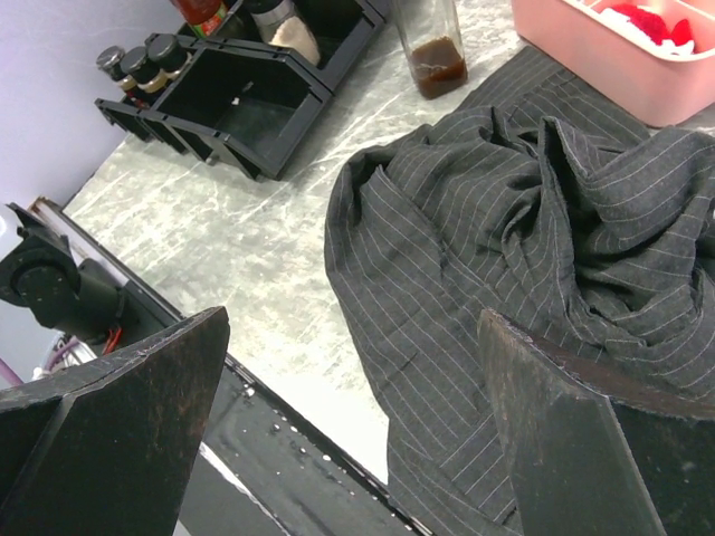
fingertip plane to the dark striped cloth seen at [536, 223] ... 15 centimeters
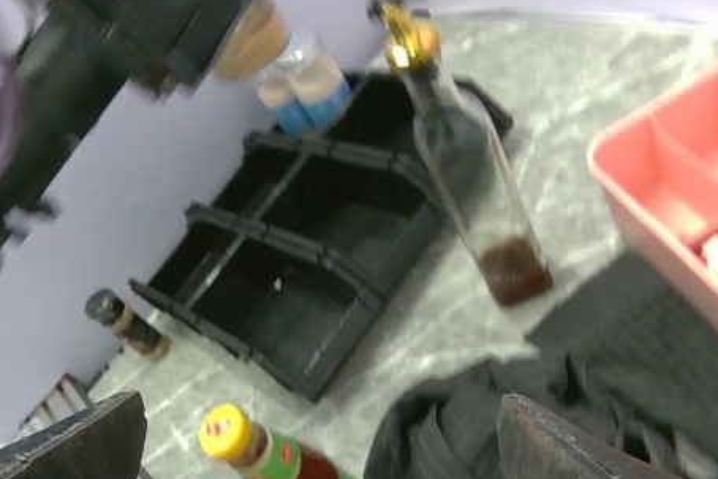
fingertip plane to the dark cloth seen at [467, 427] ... 15 centimeters
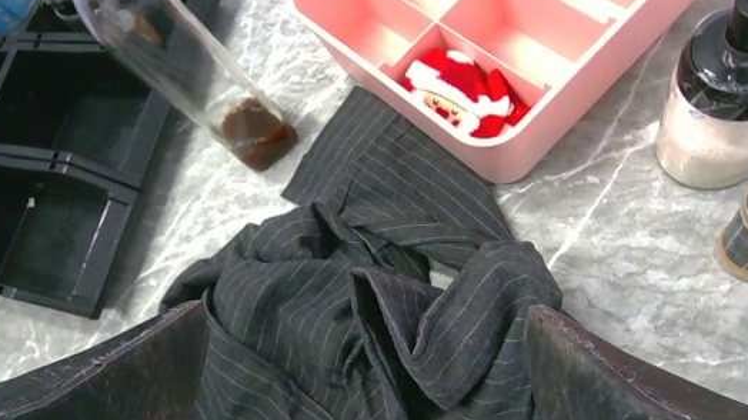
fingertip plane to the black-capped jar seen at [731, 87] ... 16 centimeters
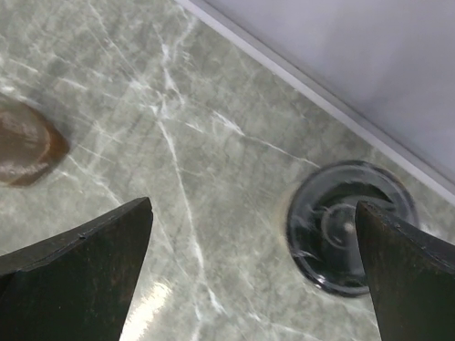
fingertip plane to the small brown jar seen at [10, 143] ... 9 centimeters
